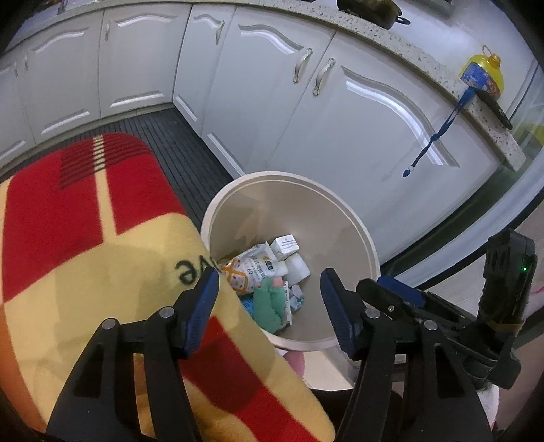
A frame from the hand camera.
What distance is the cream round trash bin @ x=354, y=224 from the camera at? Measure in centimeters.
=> 34.0 cm or so.
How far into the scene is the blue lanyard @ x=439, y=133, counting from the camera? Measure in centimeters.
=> Around 24.6 cm.
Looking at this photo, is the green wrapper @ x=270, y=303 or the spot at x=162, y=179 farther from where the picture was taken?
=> The green wrapper @ x=270, y=303 sits farther back.
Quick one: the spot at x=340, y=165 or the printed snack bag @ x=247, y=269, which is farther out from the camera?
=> The spot at x=340, y=165 sits farther back.
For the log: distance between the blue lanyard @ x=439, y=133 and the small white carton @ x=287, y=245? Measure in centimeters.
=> ~36.5 cm
